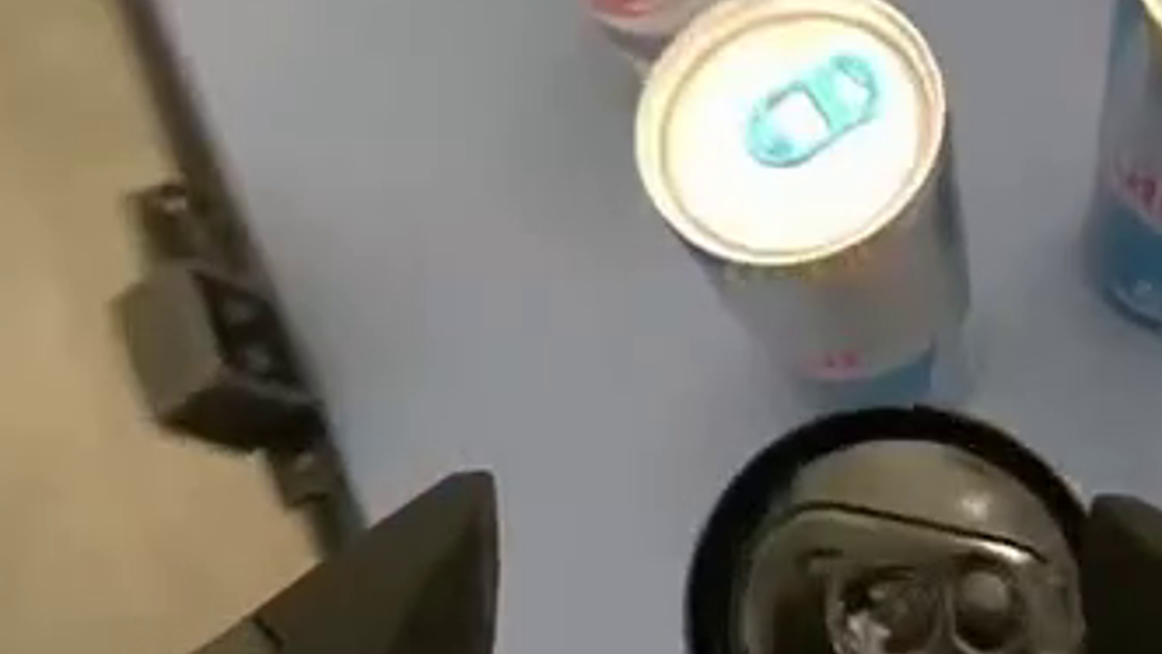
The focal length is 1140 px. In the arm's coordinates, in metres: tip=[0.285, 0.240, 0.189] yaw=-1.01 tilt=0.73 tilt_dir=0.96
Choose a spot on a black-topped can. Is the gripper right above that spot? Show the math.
Black-topped can: at (901, 620)
Going straight down, the gripper lands at: (875, 585)
Offset right in the image ≈ 0.003 m
Offset up in the image ≈ -0.004 m
Image right, in the arm's axes = (cos(yaw), sin(yaw)) = (cos(-1.01), sin(-1.01)) = (0.532, -0.847)
Image up, in the arm's axes = (-sin(yaw), cos(yaw)) = (0.847, 0.532)
Move = offset right × image right + offset up × image up = 0.003 × (0.532, -0.847) + (-0.004) × (0.847, 0.532) = (-0.002, -0.005) m
Goal = tip + move = (0.285, 0.240) + (-0.002, -0.005) = (0.283, 0.235) m
Length of the move = √((-0.002)² + (-0.005)²) = 0.005 m
Lined up (within 0.02 m)? 0.005 < 0.02, so yes
